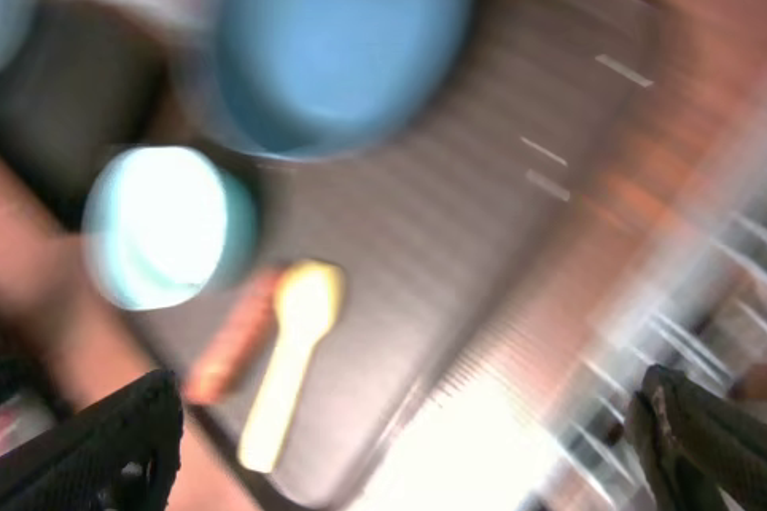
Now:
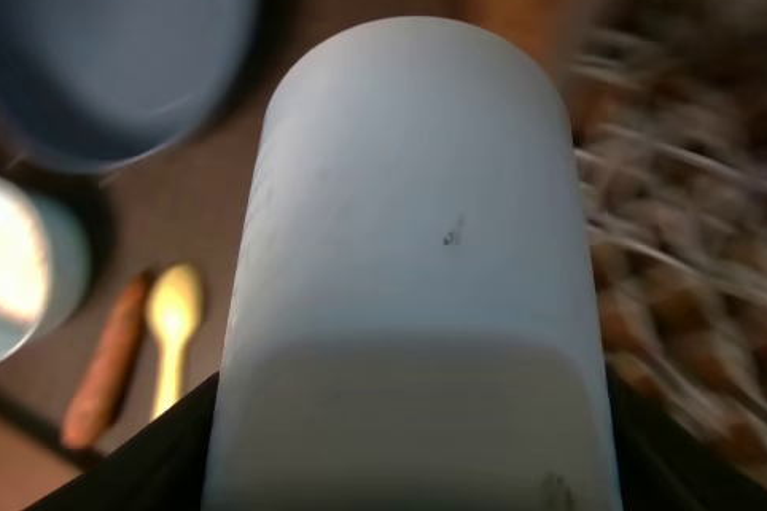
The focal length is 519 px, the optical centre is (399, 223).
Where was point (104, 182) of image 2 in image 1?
[281, 173]
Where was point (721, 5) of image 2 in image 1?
out of view
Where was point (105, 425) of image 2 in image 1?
[226, 391]
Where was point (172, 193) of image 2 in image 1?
[337, 196]
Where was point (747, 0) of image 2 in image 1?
out of view
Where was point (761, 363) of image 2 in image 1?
out of view
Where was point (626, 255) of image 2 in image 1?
out of view
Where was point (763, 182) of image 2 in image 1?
out of view
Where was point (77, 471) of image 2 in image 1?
on the gripper
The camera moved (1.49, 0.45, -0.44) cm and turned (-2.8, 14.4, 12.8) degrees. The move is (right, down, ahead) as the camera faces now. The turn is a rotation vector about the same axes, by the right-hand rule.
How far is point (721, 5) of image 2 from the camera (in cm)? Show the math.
Same point in image 1: out of view, so can't triangulate
Depth ≈ 27.2 cm
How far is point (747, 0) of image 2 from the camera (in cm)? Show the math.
Same point in image 1: out of view, so can't triangulate
Depth ≈ 26.9 cm
